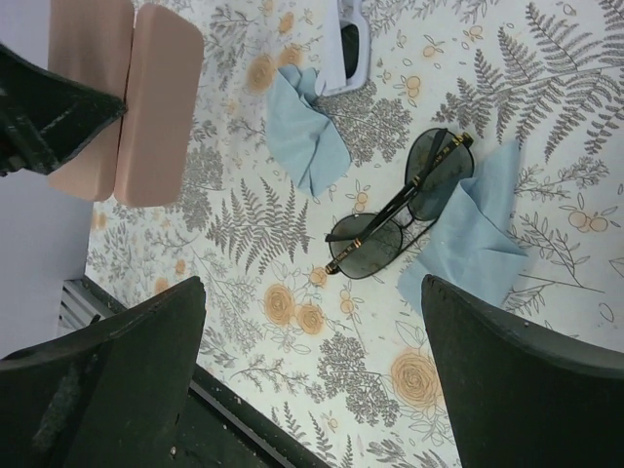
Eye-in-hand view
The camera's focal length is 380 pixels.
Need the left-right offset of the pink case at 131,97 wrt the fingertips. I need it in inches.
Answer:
left 5.6in
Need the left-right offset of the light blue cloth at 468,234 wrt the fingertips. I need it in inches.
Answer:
right 4.1in
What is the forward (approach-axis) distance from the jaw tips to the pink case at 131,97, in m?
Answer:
roughly 0.194m
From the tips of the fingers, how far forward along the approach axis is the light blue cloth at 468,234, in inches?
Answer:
roughly 3.3in
